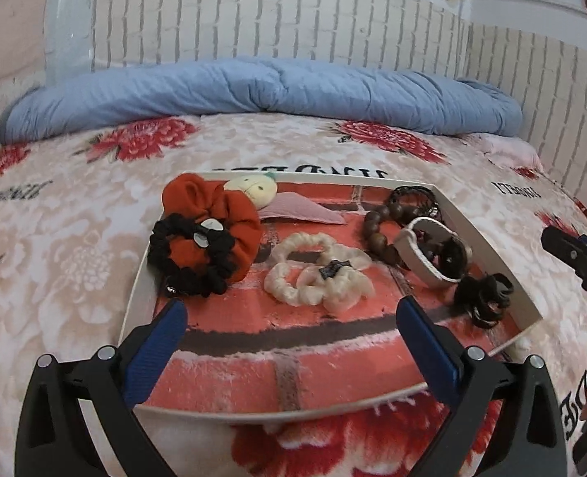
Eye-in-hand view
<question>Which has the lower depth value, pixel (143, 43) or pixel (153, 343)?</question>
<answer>pixel (153, 343)</answer>
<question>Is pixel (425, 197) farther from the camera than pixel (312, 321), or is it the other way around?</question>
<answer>pixel (425, 197)</answer>
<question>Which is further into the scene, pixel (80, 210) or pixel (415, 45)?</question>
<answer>pixel (415, 45)</answer>
